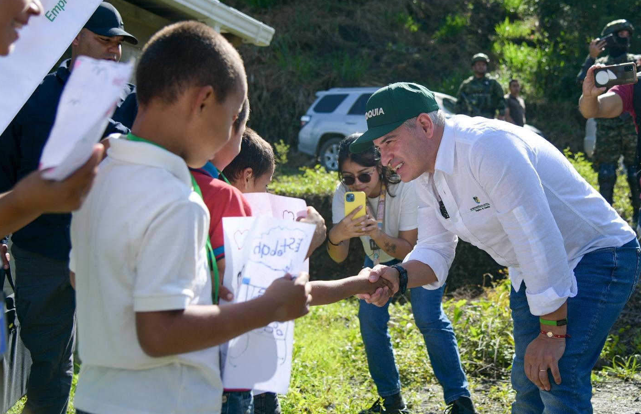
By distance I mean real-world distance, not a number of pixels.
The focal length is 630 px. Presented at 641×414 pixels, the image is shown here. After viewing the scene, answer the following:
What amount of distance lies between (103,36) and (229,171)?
122 cm

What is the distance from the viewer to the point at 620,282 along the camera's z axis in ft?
9.48

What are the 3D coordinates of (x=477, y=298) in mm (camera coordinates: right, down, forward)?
(1687, 985, 6803)

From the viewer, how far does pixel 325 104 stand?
1618cm

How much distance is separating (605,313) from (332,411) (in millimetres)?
2192

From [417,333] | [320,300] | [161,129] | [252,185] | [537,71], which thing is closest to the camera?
[161,129]

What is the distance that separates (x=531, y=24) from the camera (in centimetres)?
2399

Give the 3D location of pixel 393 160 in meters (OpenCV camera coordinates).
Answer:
(0.36, -0.23, 3.10)

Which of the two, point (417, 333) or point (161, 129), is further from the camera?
point (417, 333)

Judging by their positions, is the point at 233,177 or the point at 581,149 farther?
the point at 581,149

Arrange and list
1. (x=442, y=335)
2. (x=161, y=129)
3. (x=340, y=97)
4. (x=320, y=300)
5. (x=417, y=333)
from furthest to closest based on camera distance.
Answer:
(x=340, y=97), (x=417, y=333), (x=442, y=335), (x=320, y=300), (x=161, y=129)

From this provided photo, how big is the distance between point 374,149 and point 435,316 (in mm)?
1185

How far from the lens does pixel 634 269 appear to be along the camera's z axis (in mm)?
2947

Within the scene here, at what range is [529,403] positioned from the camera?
3.12m

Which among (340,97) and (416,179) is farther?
(340,97)

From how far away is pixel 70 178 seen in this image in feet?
4.96

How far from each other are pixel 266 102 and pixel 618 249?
59.2 feet

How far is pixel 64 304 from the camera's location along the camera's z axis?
11.4 ft

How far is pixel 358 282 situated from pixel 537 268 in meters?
0.84

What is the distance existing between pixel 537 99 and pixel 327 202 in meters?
13.6

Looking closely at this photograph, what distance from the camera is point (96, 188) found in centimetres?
172

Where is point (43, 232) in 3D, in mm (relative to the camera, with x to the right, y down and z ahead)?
(-1464, 137, 3355)

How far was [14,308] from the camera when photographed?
11.6 feet
